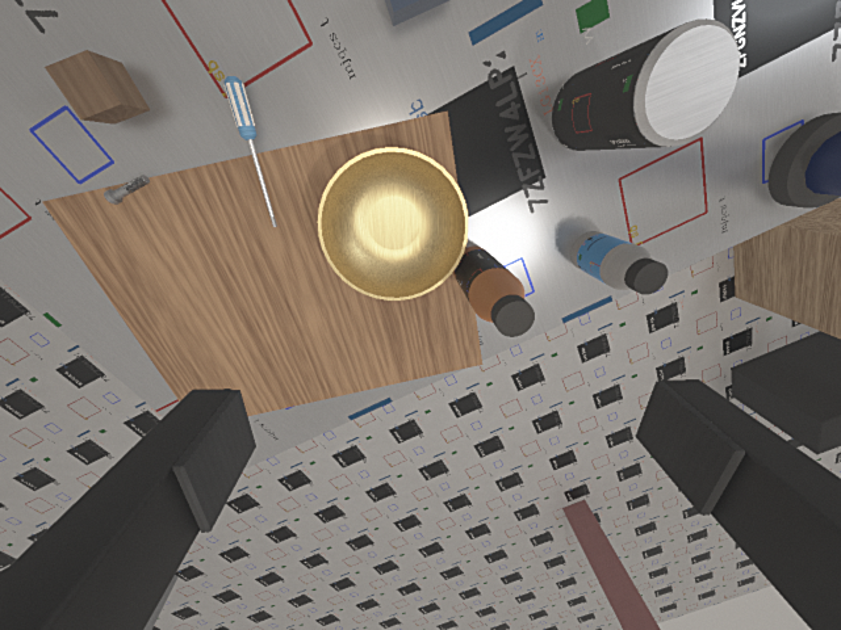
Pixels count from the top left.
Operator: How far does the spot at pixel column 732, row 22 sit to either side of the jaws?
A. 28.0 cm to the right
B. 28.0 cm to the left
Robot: A. 28.0 cm to the right
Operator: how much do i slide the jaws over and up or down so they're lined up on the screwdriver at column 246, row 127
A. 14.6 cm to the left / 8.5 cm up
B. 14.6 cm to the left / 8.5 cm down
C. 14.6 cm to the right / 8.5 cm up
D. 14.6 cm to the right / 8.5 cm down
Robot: A. 14.6 cm to the left / 8.5 cm up
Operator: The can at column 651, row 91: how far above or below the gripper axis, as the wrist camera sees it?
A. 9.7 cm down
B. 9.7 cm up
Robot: B. 9.7 cm up
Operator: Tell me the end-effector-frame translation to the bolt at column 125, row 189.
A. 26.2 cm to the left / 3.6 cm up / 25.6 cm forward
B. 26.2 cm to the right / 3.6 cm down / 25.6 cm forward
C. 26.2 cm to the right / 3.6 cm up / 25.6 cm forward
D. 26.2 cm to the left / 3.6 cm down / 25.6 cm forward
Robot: A. 26.2 cm to the left / 3.6 cm up / 25.6 cm forward
